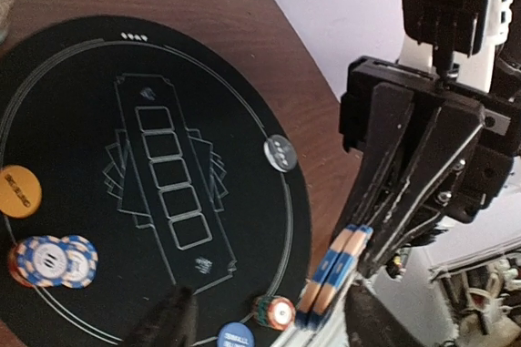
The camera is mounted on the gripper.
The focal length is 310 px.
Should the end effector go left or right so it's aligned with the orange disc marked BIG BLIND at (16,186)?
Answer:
Left.
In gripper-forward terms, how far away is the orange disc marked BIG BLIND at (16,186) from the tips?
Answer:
10.9 centimetres.
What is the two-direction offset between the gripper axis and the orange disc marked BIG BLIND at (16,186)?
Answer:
Left by 22.9 centimetres; down by 3.8 centimetres.
